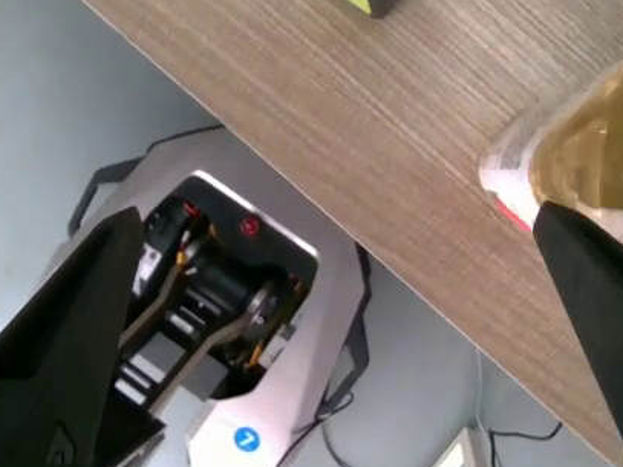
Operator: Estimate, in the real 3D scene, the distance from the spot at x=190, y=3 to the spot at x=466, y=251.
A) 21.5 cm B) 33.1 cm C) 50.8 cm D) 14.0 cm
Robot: A
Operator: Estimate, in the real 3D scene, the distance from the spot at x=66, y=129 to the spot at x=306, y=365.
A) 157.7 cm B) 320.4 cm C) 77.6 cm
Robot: C
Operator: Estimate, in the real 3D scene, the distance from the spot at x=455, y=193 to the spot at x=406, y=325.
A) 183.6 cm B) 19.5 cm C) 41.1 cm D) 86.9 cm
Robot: D
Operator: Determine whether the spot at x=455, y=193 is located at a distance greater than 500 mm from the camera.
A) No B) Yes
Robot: A
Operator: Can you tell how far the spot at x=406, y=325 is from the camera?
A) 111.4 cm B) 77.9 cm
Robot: A
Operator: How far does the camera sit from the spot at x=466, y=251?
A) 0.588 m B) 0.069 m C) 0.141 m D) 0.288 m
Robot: D
